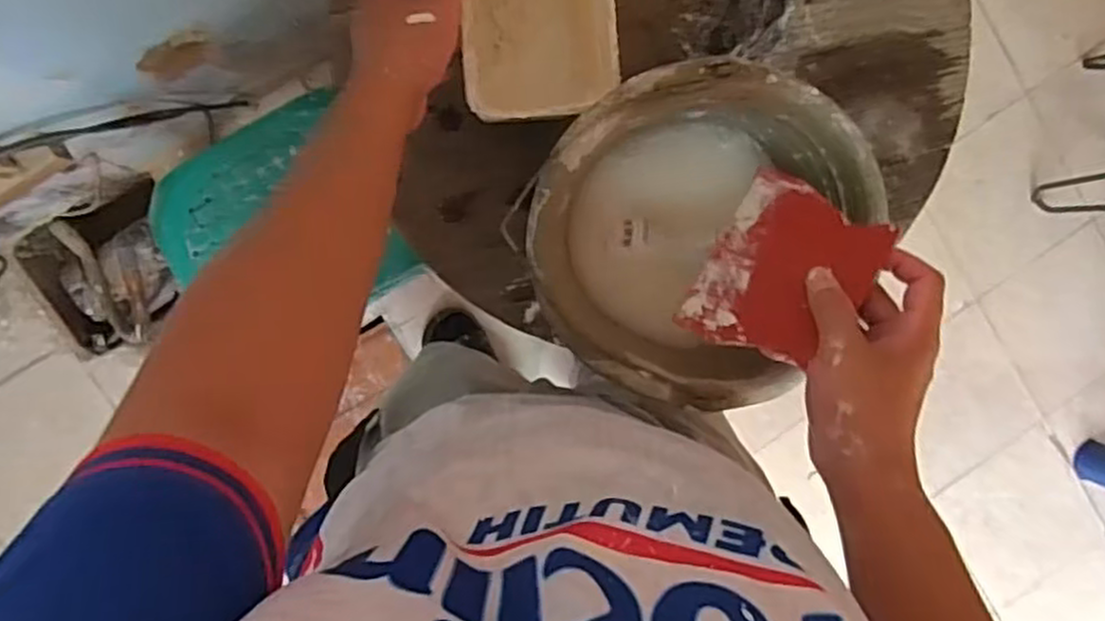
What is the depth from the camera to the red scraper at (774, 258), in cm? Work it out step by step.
Opposite edges: (805, 183), (719, 345)
Actual span across the view ≈ 12.1 cm
Span in pixels = √((805 − 719)² + (345 − 183)²) = 183 px
Focal length ≈ 750 px
Depth = focal length × actual span ÷ span in pixels = 750 × 12.1 ÷ 183 = 49.6 cm
